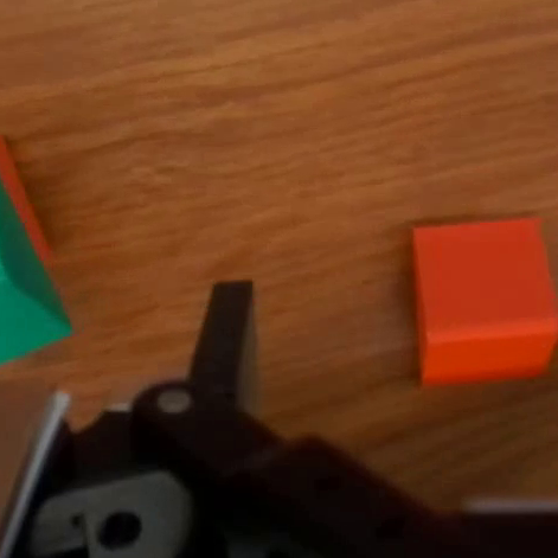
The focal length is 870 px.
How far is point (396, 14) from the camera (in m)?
0.187
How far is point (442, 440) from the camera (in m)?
0.212
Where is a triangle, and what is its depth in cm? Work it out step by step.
Position in the image: (486, 283)
Endpoints: (480, 222), (493, 380)
Span in pixels = √((493 − 480)² + (380 − 222)²) = 159 px
Real span ≈ 3.8 cm
Distance = focal length × real span ÷ span in pixels = 870 × 3.8 ÷ 159 = 20.8 cm
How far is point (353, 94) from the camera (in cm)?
19.0
